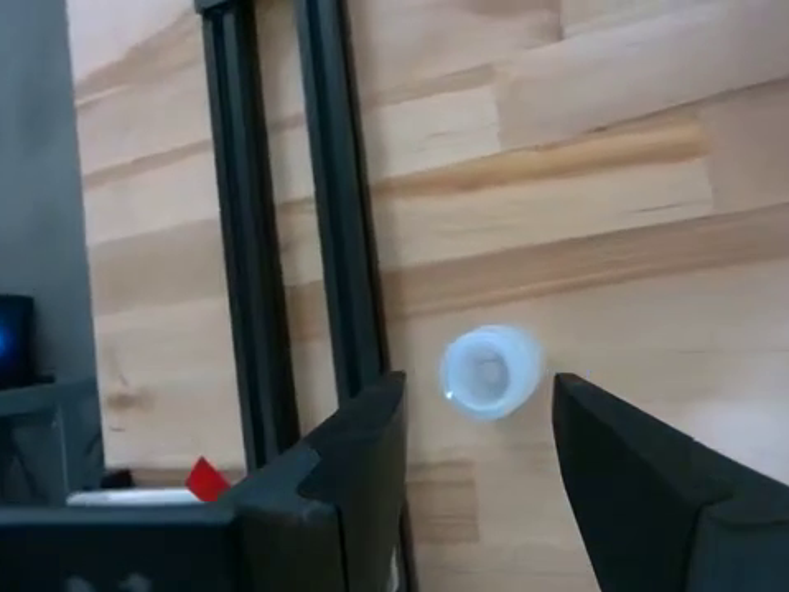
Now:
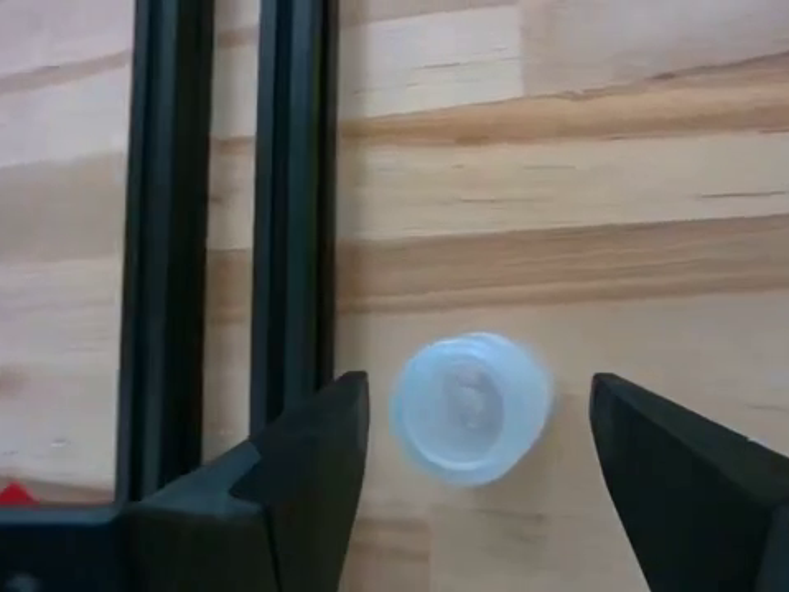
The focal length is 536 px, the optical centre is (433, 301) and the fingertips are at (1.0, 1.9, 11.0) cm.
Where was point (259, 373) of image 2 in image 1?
[340, 370]
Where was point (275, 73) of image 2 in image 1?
[322, 147]
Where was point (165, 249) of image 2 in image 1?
[259, 290]
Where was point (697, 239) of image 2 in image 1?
[632, 242]
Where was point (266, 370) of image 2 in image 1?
[345, 368]
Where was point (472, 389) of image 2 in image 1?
[490, 362]
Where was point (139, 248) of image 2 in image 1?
[238, 289]
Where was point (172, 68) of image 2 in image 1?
[245, 155]
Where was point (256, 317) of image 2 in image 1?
[333, 330]
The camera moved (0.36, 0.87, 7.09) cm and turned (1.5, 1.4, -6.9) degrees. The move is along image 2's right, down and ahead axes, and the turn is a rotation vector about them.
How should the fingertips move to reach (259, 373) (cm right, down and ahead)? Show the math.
Same point in image 1: (340, 370)
Lens distortion: small
Corrected for the turn = (340, 370) rotated by (-1.5, -1.4, 6.9) degrees = (318, 372)
Parallax in x = 318 - 259 = 59 px
Pixels from centre = 318 - 433 = -115 px
Depth = (focal length · move right - pixels from centre · move ahead) / parallax = (536 · 0.36 - (-115) · 7.09) / 59 = (192.96 - (-815.35)) / 59 = 1008.31 / 59 = 17.1 cm
Right of the camera = (x - centre x) · depth / focal length = (259 - 433) · 17.1 / 536 = -5.6 cm
Down from the camera = (y - centre y) · depth / focal length = (373 - 301) · 17.1 / 536 = 2.3 cm
Offset = (right, down, depth) - fingertips = (-5.6, 2.3, 17.1) - (1.0, 1.9, 11.0) = (-6.6, 0.4, 6.1) cm
Would the fingertips close on that exact spot? no
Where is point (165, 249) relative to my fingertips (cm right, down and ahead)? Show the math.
Same point in image 1: (259, 290)
Lens distortion: small
Corrected for the turn = (259, 290) rotated by (-1.5, -1.4, 6.9) degrees = (246, 282)
Parallax in x = 246 - 165 = 81 px
Pixels from centre = 246 - 433 = -187 px
Depth = (focal length · move right - pixels from centre · move ahead) / parallax = (536 · 0.36 - (-187) · 7.09) / 81 = (192.96 - (-1325.83)) / 81 = 1518.79 / 81 = 18.8 cm
Right of the camera = (x - centre x) · depth / focal length = (165 - 433) · 18.8 / 536 = -9.4 cm
Down from the camera = (y - centre y) · depth / focal length = (249 - 301) · 18.8 / 536 = -1.8 cm
Offset = (right, down, depth) - fingertips = (-9.4, -1.8, 18.8) - (1.0, 1.9, 11.0) = (-10.4, -3.7, 7.8) cm
Would the fingertips close on that exact spot? no
